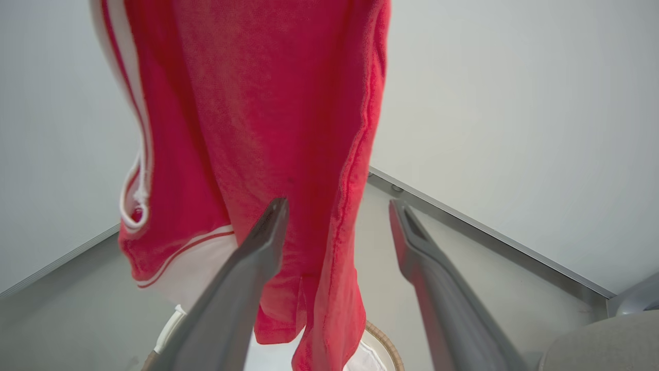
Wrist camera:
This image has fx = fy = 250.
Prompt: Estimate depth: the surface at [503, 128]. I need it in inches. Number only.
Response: 18.6

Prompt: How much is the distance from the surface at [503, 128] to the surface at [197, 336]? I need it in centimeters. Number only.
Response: 57.0

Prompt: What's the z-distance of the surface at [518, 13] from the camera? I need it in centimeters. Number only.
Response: 37.6

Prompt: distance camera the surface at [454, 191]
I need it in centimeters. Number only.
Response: 60.0

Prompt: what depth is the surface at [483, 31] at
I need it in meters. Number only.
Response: 0.415

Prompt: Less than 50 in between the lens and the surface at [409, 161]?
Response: Yes.

